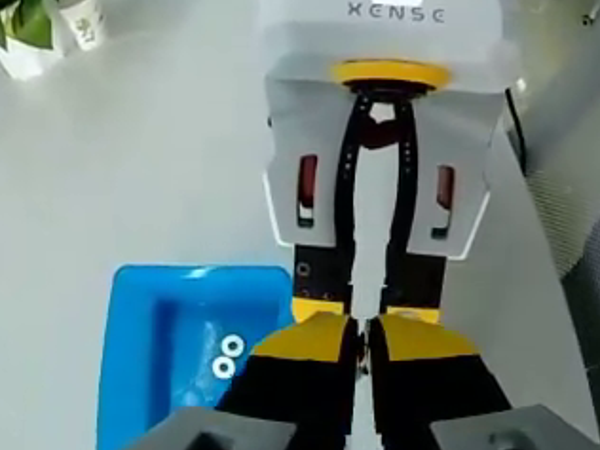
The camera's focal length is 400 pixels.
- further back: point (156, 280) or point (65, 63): Point (65, 63).
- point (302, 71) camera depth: 87 mm.
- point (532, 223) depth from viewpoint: 286 mm.
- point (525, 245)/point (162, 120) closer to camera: Point (525, 245).
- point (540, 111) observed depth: 300 mm.
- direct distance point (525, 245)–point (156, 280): 271 mm.
